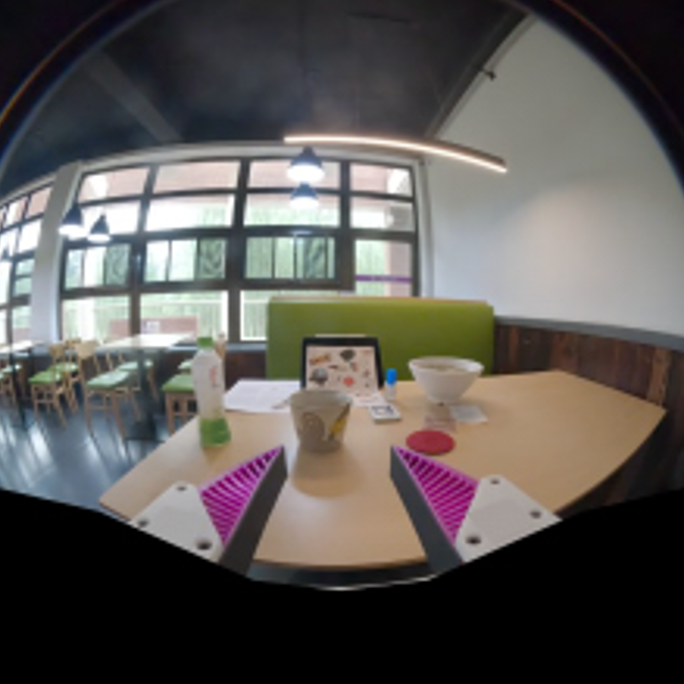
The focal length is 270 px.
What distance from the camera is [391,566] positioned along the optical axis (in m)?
0.190

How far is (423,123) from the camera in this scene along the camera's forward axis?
98.93 inches

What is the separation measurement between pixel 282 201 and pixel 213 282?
4.442 feet

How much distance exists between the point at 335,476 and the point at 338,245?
3.312 metres

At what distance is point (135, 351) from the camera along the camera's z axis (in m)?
1.584

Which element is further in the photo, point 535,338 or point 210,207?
point 210,207

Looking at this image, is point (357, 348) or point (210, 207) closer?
point (357, 348)

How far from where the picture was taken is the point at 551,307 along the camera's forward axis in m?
1.277

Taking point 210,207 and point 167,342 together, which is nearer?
point 167,342

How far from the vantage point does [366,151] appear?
9.783 ft

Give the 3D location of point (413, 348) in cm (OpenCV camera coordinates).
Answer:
(39.6, 3.4, 147.4)

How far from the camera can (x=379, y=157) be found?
3111 millimetres

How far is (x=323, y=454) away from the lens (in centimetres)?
42.3

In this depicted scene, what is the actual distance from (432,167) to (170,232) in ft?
11.317

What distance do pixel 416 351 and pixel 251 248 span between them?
2550mm

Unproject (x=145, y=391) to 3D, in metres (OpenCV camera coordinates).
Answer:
(-1.628, 0.413, 1.799)

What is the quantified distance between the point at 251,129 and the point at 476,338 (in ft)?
11.484

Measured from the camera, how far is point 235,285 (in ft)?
10.238

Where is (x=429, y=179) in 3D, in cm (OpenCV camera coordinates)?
(116.0, -215.2, 302.5)

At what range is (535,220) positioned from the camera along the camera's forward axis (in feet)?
4.273

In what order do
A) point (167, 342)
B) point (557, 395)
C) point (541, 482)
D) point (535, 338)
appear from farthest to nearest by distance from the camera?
point (167, 342) → point (535, 338) → point (557, 395) → point (541, 482)

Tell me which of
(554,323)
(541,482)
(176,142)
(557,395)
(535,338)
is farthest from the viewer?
(176,142)

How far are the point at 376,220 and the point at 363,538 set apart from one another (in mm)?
3716
